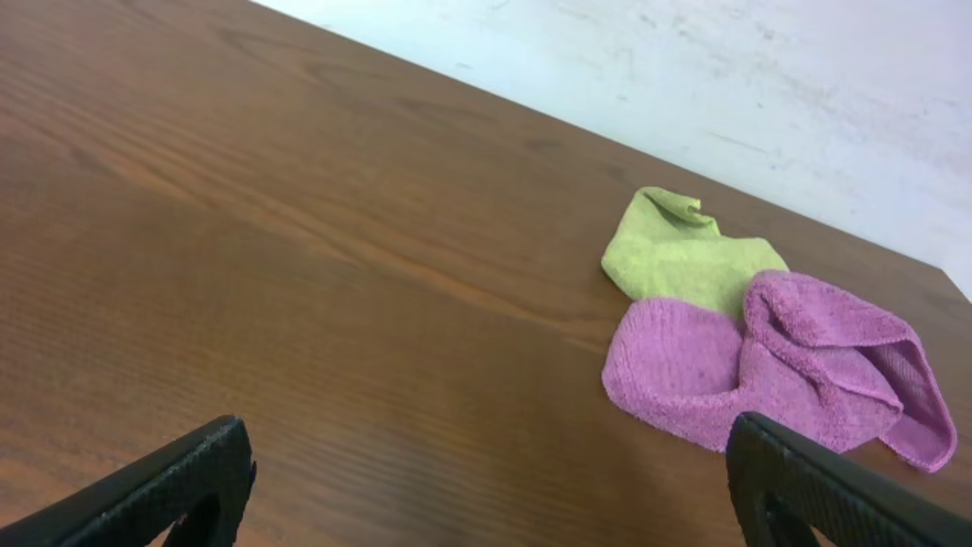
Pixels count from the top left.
The gap from the gripper tips to the purple cloth at (760, 374) is around 27.0cm.
To line up with the green cloth at (684, 257), the gripper must shift right.
Along the gripper's pointing direction, the green cloth at (684, 257) lies ahead of the fingertips by 28.7cm.
